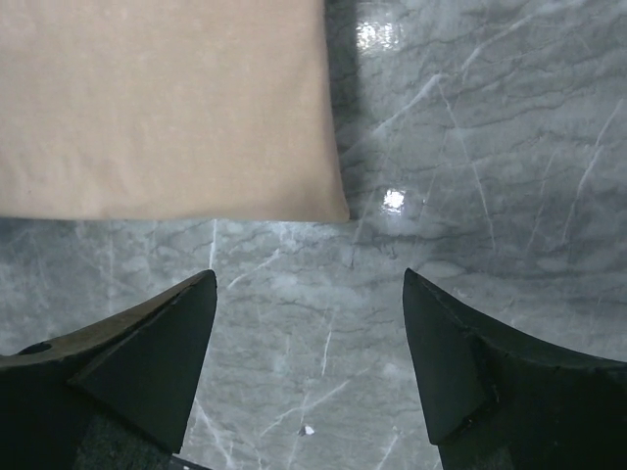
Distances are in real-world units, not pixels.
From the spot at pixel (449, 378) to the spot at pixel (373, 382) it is 0.11 meters.
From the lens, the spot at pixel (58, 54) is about 0.19 meters away.
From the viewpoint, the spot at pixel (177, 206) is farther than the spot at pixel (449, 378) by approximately 0.09 meters.
